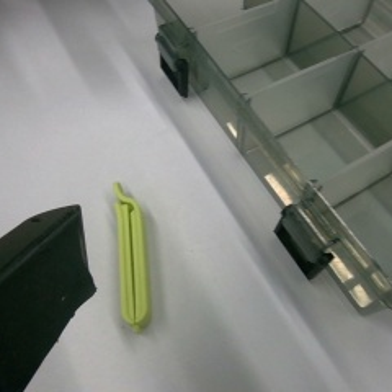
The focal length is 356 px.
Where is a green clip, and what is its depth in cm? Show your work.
Location: (133, 260)
Edges: (129, 194), (137, 332)
Size in the image = √((137 − 129)² + (332 − 194)²) = 138 px
True size ≈ 5.9 cm
Distance from the camera = focal length × true size ÷ size in the image = 356 × 5.9 ÷ 138 = 15.2 cm
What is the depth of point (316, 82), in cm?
16.8
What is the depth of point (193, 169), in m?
0.183
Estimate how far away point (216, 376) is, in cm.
13.9
